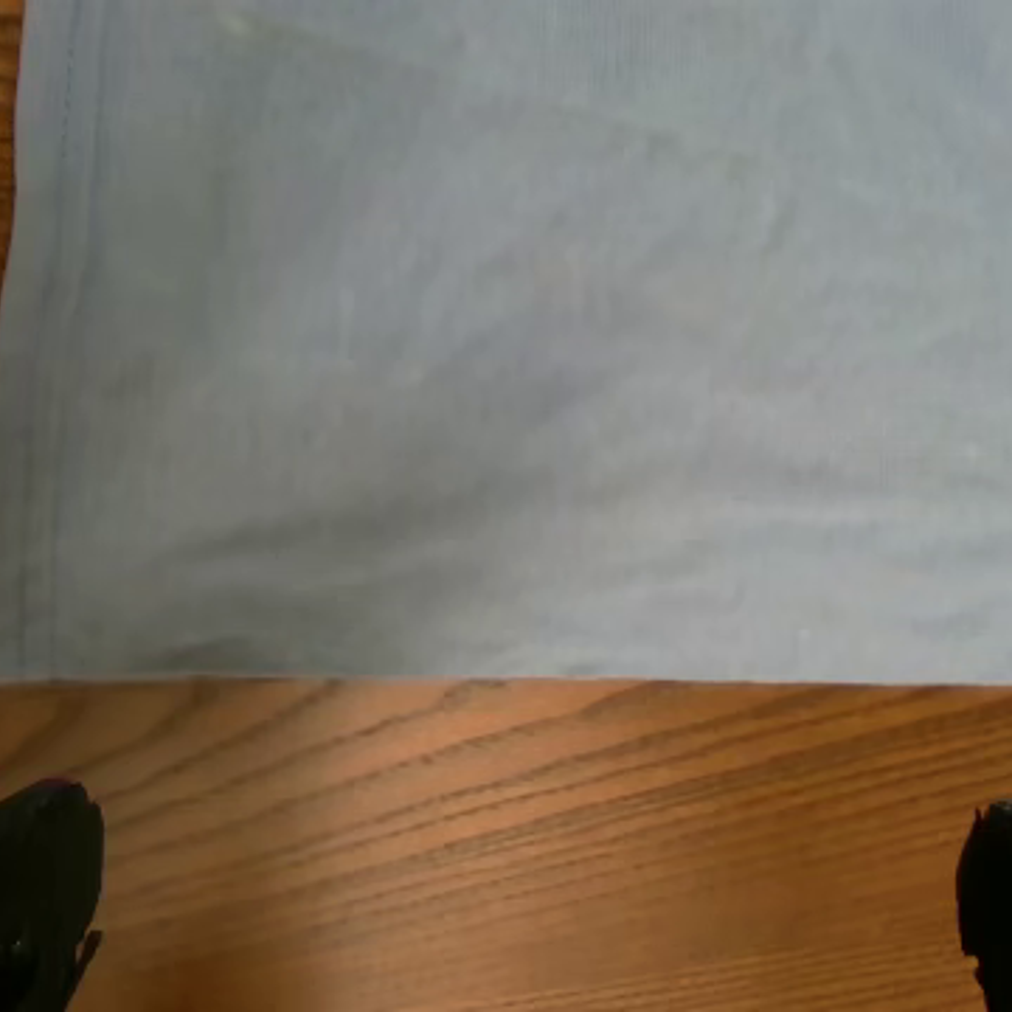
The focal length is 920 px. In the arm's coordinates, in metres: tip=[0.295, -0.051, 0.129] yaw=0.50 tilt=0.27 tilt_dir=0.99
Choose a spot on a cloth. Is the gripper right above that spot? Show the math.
Cloth: at (619, 338)
Spot straight below the gripper: (396, 467)
Offset right in the image ~ 0.055 m
Offset up in the image ~ 0.029 m
Image right, in the arm's axes = (cos(yaw), sin(yaw)) = (cos(0.50), sin(0.50)) = (0.878, 0.479)
Image up, in the arm's axes = (-sin(yaw), cos(yaw)) = (-0.479, 0.878)
Move = offset right * image right + offset up * image up = 0.055 * (0.878, 0.479) + 0.029 * (-0.479, 0.878) = (0.034, 0.052) m
New position = tip + move = (0.295, -0.051) + (0.034, 0.052) = (0.329, 0.001) m
Length of the move = sqrt(0.034**2 + 0.052**2) = 0.062 m
Lined up (within 0.02 m)? 0.062 >= 0.02, so no
